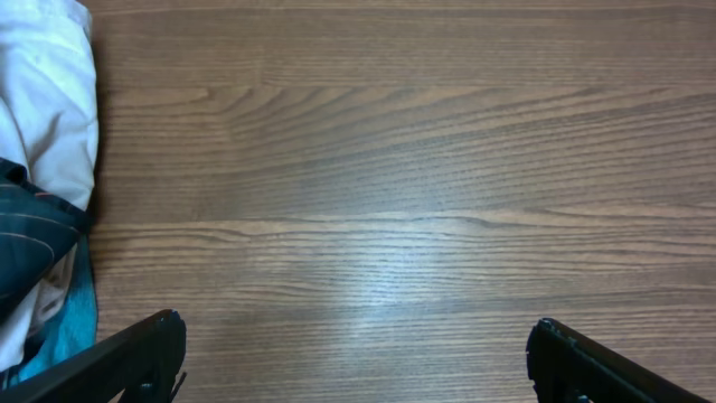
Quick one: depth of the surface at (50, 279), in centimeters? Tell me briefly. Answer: In this image, the depth of the surface at (50, 279) is roughly 22.9 centimeters.
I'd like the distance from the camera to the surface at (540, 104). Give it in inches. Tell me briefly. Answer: The surface at (540, 104) has a depth from the camera of 13.5 inches.
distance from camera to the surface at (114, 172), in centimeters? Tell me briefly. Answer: Relative to the camera, the surface at (114, 172) sits at a depth of 29.4 centimeters.
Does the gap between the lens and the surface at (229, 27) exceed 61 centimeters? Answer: No
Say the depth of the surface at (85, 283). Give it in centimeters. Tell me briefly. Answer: Looking through the camera, the surface at (85, 283) is about 26.0 centimeters away.
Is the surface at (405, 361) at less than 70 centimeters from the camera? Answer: Yes
